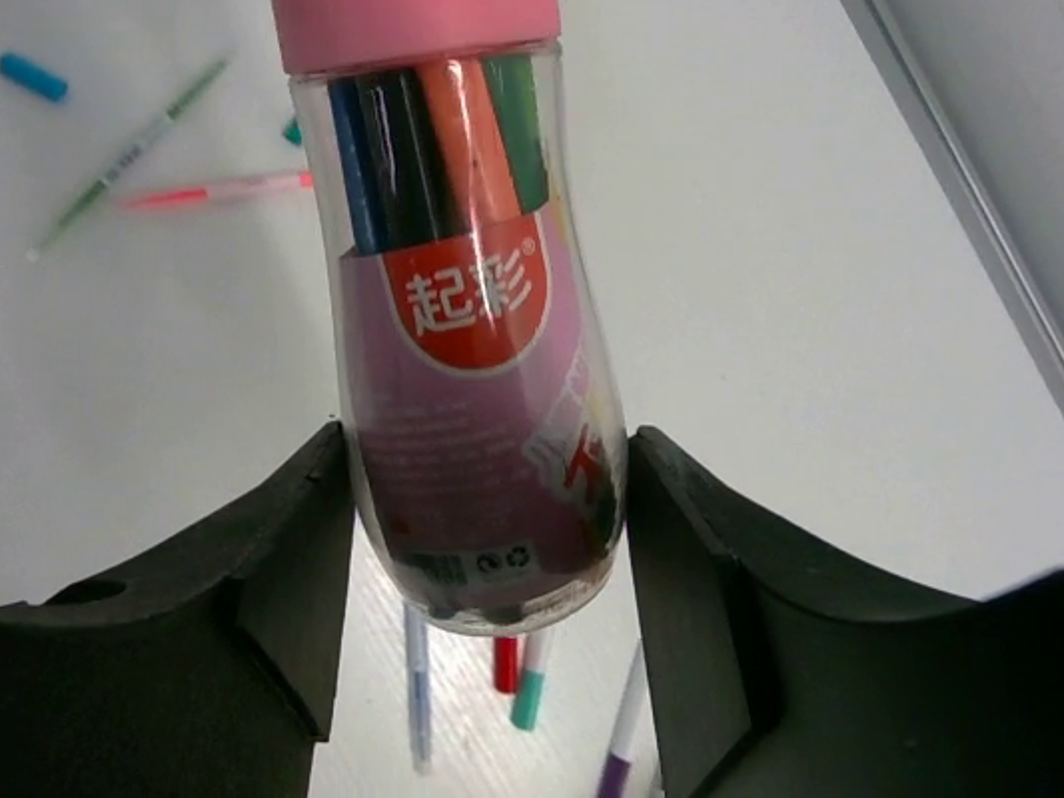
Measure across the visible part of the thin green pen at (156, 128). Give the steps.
Physical span ≈ 14.7 cm
Edge pixels: (27, 258), (227, 58)
Span in pixels = √((227 - 27)² + (258 - 58)²) = 283 px
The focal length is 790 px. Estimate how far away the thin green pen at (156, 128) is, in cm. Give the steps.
Distance from the camera = focal length × physical span / span in pixels = 790 × 14.7 / 283 = 41.0 cm
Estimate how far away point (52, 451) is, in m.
0.38
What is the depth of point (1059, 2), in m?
0.50
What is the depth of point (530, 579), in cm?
12.7
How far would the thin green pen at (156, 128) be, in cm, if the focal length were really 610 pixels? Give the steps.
Distance from the camera = focal length × physical span / span in pixels = 610 × 14.7 / 283 = 31.7 cm
